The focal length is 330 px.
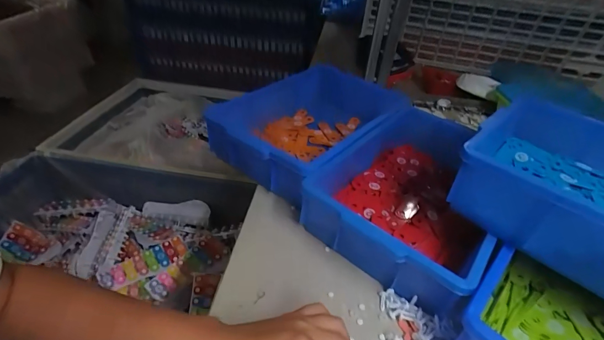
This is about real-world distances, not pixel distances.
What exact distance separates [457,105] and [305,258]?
668mm

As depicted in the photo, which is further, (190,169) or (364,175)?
(190,169)

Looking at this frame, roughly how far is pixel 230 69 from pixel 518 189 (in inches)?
50.39

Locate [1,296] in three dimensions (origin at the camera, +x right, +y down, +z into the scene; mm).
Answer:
(-291, 122, 315)

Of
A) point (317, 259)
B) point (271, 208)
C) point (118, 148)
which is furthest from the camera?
point (118, 148)

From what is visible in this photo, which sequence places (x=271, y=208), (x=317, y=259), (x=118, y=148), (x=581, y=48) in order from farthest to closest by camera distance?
(x=118, y=148), (x=581, y=48), (x=271, y=208), (x=317, y=259)

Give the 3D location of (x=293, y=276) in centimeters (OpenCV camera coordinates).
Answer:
(-1.1, 14.7, 45.3)

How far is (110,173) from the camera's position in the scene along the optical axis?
1.040 m

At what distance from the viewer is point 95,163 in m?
1.029

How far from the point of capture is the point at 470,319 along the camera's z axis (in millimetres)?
322

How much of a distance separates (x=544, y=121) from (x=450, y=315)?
31.8 centimetres

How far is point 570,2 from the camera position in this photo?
950mm

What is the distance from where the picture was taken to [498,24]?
41.13 inches

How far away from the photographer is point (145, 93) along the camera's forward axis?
4.934 ft

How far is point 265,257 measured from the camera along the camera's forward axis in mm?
476

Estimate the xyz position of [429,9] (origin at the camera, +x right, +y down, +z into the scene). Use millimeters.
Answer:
(414, -524, 1062)

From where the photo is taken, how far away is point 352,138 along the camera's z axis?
54.0 cm

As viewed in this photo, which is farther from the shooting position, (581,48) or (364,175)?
(581,48)

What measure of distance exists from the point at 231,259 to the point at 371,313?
0.201 metres

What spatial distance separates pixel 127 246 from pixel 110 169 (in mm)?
258

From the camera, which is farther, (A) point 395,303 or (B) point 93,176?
(B) point 93,176

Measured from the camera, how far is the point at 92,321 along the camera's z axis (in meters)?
0.318

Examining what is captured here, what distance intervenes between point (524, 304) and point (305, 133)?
0.472 meters
